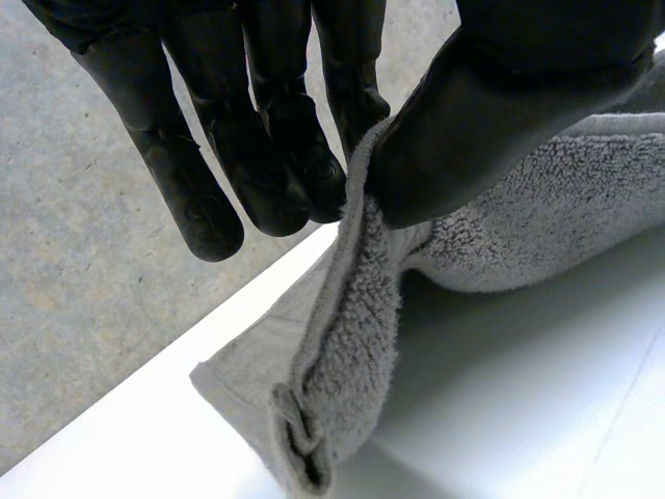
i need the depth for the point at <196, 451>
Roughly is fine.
Measured from the camera, the point at <196, 451> is 12 in away.
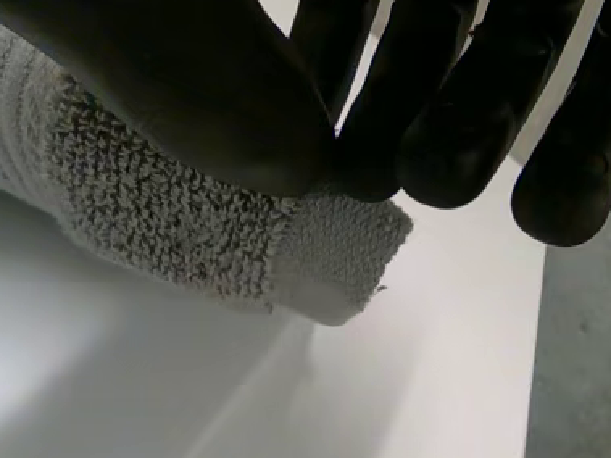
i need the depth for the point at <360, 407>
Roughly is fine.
Measured from the camera, the point at <360, 407> is 10 in away.
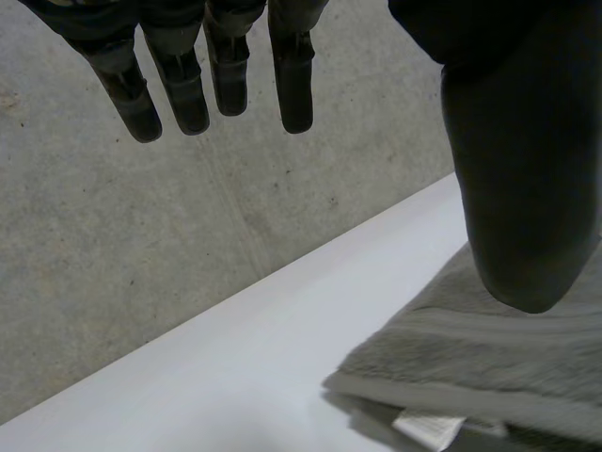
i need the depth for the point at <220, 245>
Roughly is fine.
Measured from the camera, the point at <220, 245> is 26 in away.
